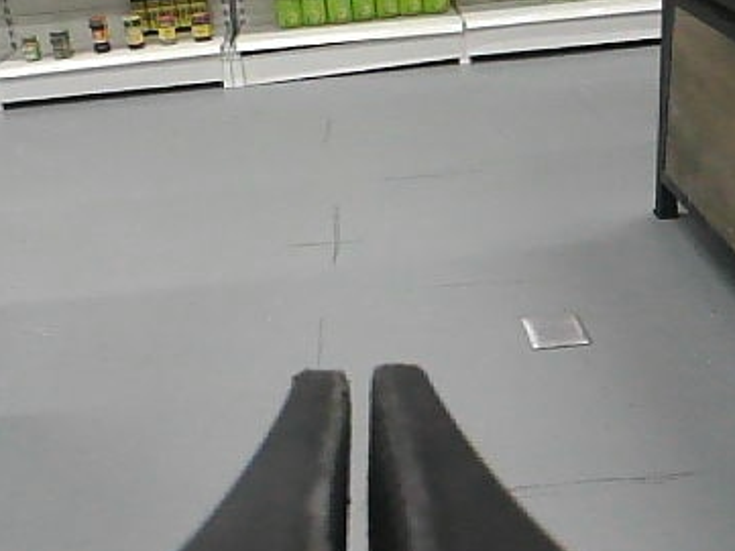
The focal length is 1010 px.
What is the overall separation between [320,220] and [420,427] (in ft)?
8.44

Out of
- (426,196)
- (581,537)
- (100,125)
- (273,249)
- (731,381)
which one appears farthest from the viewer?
(100,125)

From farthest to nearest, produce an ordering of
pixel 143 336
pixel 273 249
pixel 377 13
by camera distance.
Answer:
pixel 377 13 → pixel 273 249 → pixel 143 336

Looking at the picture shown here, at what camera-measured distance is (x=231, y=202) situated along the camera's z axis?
9.319 ft

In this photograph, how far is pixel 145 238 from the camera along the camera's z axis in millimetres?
2650

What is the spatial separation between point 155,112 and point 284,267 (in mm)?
1541

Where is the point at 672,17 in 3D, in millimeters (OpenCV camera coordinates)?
(675, -574, 2216)

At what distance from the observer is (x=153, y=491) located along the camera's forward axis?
1.70m

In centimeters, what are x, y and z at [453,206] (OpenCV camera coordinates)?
(22.5, -18.4, 267.5)

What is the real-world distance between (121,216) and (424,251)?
0.91 metres

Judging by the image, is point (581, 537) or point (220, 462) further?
point (220, 462)

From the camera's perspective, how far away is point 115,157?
327.7 centimetres

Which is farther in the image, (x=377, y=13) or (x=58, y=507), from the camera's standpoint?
(x=377, y=13)

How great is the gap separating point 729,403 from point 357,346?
2.316 ft

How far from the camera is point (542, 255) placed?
7.770 ft

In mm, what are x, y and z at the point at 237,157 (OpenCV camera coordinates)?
(-416, -375, 3175)

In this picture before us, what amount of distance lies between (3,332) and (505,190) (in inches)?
52.45

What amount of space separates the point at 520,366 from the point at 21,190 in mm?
1819

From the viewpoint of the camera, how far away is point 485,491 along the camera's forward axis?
92mm

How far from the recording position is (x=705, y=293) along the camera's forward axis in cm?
212.9

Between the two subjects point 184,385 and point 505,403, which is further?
point 184,385

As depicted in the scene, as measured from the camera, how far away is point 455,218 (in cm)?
260.5

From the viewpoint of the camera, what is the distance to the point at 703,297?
2122mm
